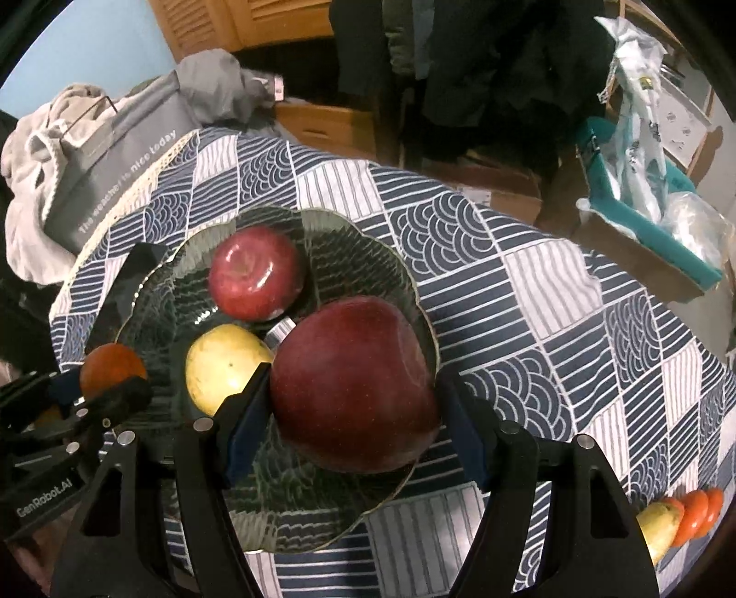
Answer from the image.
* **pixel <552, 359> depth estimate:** 0.157 metres
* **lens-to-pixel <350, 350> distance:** 0.088 metres
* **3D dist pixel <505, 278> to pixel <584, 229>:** 0.282 metres
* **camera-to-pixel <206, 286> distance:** 0.238 metres
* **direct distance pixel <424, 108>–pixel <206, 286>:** 0.409 metres
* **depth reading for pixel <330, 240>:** 0.219 metres
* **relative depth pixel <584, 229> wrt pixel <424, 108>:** -0.059 metres
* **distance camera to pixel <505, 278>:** 0.189 metres
